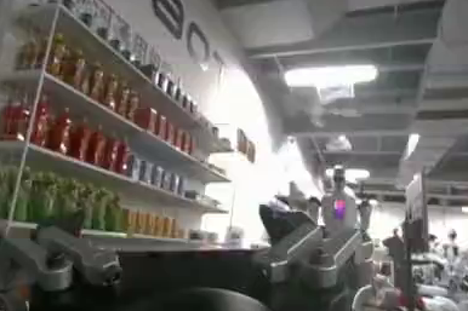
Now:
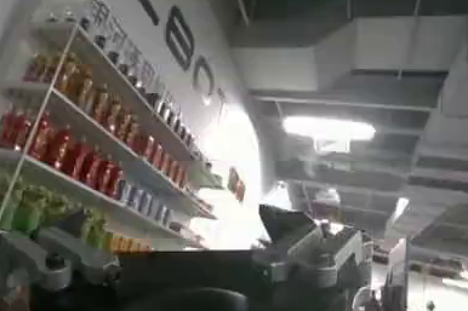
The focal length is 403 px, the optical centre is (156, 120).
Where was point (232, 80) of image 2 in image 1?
[226, 41]
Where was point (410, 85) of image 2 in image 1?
[407, 19]
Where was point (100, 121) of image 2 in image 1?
[98, 100]
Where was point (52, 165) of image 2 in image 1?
[58, 150]
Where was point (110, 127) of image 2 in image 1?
[111, 105]
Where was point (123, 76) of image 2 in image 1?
[115, 52]
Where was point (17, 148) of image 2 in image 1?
[20, 138]
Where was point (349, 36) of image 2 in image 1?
out of view
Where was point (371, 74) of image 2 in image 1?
[366, 14]
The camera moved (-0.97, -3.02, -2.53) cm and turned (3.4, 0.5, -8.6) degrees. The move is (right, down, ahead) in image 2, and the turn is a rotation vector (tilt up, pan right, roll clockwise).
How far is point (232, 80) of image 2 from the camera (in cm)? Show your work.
In image 1: (226, 41)
Lens distortion: small
Corrected for the turn = (226, 41) rotated by (-3.4, -0.5, 8.6) degrees = (231, 77)
Shift in y = 77 - 80 = -3 px, too small to triangulate
Depth: about 496.9 cm
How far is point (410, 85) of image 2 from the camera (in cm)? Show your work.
In image 1: (407, 19)
Lens distortion: small
Corrected for the turn = (407, 19) rotated by (-3.4, -0.5, 8.6) degrees = (410, 82)
Shift in y = 82 - 85 = -3 px, too small to triangulate
Depth: about 489.1 cm
